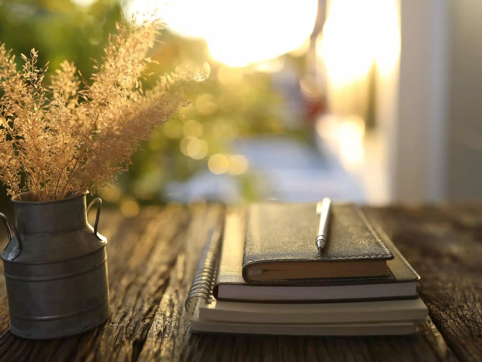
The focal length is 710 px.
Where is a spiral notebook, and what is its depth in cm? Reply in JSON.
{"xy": [296, 298], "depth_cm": 47.0}
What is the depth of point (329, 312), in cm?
46.2
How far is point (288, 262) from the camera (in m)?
0.465
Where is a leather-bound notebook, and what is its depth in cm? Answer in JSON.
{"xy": [305, 290], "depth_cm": 46.9}
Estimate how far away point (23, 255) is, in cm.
46.0
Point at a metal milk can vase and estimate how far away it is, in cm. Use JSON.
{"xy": [55, 268], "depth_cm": 46.0}
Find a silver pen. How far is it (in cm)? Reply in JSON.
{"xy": [323, 222], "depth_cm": 52.1}
